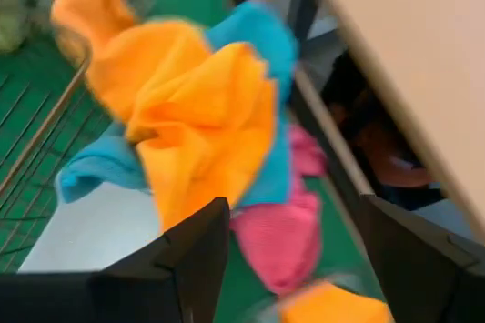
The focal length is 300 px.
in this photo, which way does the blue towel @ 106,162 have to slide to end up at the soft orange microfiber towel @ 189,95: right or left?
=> right
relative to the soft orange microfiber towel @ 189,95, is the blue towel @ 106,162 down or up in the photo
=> down
